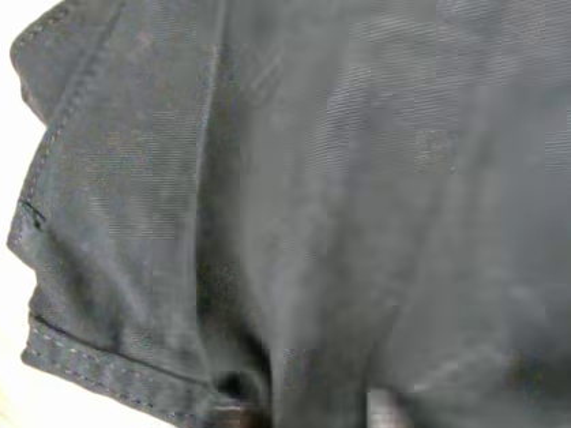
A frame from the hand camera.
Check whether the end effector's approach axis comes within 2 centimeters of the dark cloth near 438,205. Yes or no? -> no
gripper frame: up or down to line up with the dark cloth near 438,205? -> up
